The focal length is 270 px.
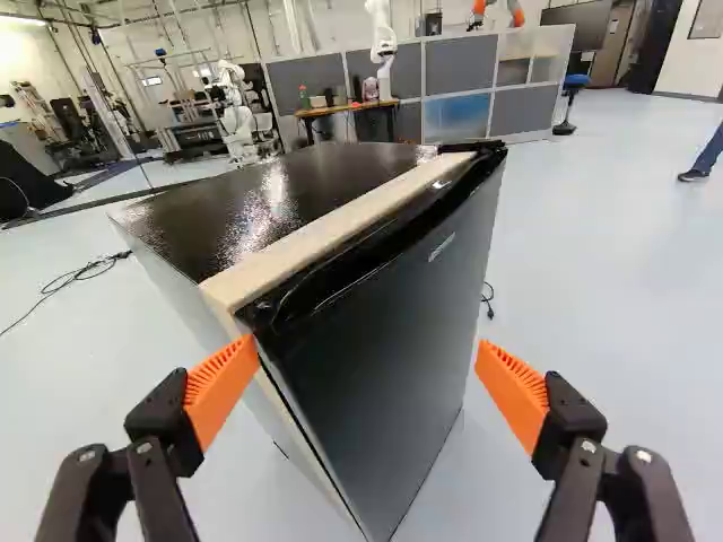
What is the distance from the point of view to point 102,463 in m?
0.091

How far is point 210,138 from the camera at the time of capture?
4.601 meters

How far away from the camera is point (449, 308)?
43.6 centimetres

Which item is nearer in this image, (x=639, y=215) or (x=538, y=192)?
(x=639, y=215)

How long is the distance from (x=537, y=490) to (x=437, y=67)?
12.412 feet

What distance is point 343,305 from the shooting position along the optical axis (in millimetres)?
222

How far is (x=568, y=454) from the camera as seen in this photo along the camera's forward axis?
0.100 m

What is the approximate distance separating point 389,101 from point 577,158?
205.3 centimetres

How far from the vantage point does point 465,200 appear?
1.140 ft

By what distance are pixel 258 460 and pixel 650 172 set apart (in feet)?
11.545

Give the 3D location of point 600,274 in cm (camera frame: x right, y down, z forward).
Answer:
(114.7, -4.8, 135.2)

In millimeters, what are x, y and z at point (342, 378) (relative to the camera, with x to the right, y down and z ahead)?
(-30, 91, 259)

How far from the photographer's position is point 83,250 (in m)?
2.143

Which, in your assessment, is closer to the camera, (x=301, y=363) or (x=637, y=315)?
(x=301, y=363)

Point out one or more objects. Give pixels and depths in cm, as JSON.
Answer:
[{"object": "pale strip", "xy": [329, 244], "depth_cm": 23.6}, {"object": "fridge door", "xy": [389, 350], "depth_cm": 31.7}]

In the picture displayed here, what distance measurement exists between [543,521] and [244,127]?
2.596 meters

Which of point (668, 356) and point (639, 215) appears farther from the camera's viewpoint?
point (639, 215)

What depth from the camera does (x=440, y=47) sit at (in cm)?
288.0
